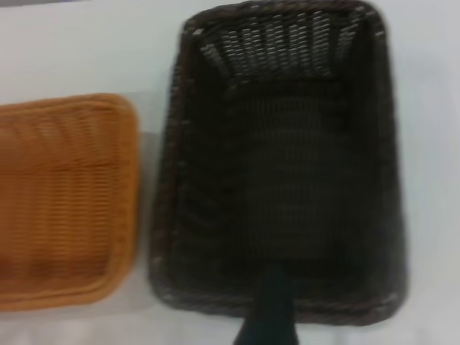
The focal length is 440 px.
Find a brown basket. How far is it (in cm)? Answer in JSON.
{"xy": [65, 202], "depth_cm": 49.7}
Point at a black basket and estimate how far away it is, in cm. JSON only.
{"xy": [287, 180], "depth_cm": 44.3}
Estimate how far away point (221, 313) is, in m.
0.323
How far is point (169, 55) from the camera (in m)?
0.563
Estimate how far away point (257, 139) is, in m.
0.469
